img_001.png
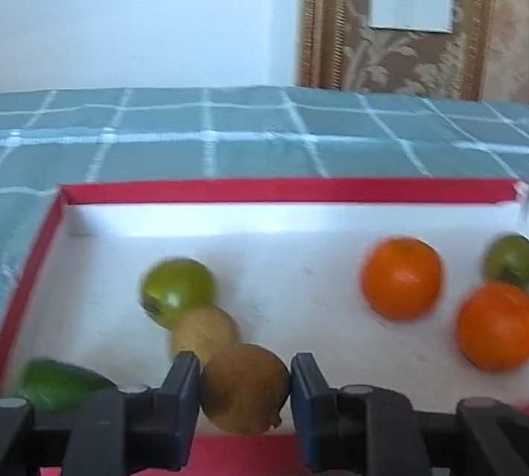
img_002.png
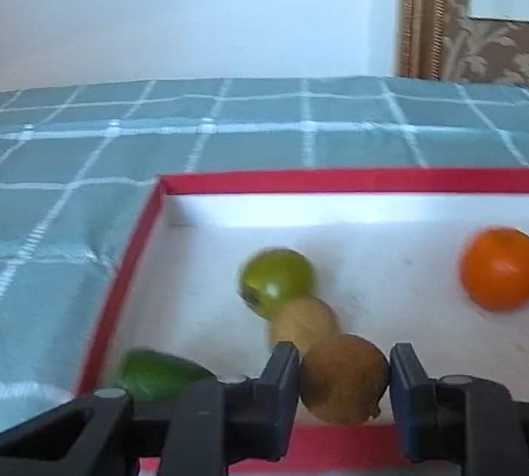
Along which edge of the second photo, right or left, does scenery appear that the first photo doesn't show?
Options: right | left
left

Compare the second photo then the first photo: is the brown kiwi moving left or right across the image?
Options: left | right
left

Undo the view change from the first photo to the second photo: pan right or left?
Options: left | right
right

